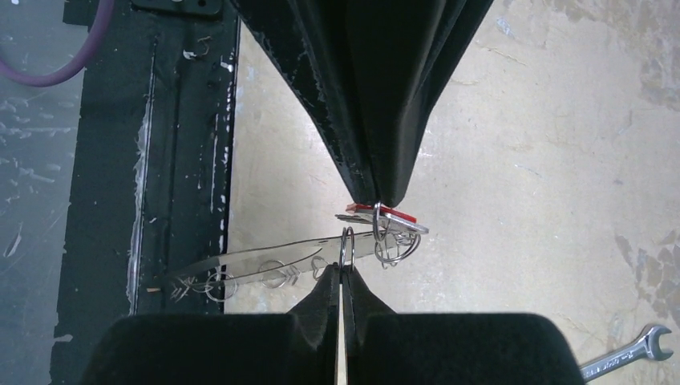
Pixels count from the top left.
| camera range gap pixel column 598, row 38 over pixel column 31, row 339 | 117mm |
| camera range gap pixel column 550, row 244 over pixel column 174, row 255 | 58mm |
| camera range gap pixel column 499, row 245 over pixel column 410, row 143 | 225mm |
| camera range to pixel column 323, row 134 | 81mm |
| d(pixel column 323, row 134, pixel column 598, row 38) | 412mm |
